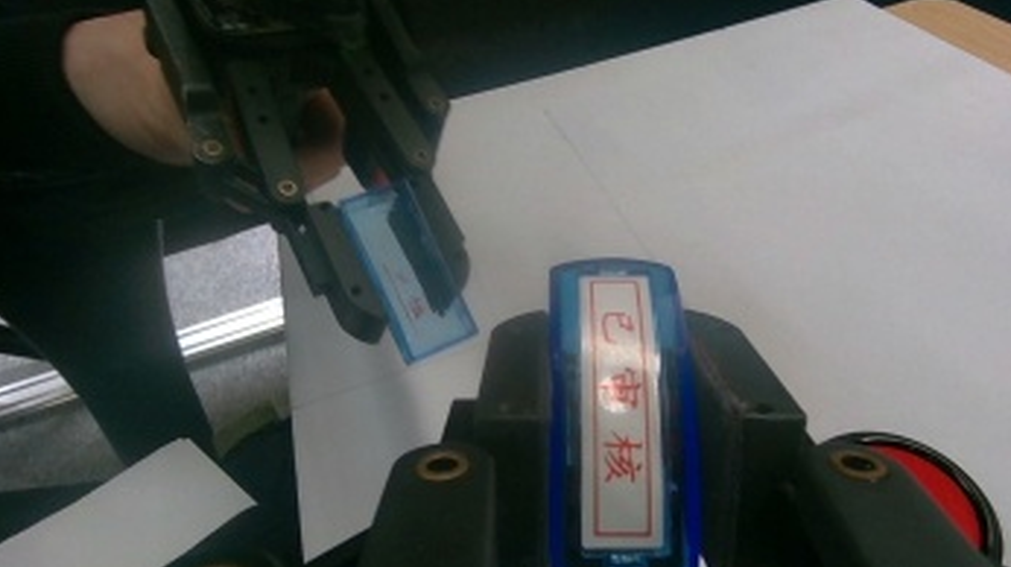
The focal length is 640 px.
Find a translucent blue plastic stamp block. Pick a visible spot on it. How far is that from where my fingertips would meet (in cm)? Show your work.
Where the fingertips would meet: pixel (604, 366), depth ≈ 11.2 cm
Translucent blue plastic stamp block: pixel (433, 322), depth ≈ 18.6 cm
Forward = object depth - fingertip depth = 18.6 - 11.2 = 7.4 cm
Right of the fingertips ≈ -4.4 cm
Down from the fingertips ≈ -0.8 cm
Total distance = √(forward² + right² + down²) = √(7.4² + (-4.4)² + (-0.8)²) = 8.6 cm
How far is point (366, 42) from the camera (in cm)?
20.7
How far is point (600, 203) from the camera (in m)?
0.383
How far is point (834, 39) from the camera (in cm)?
48.3
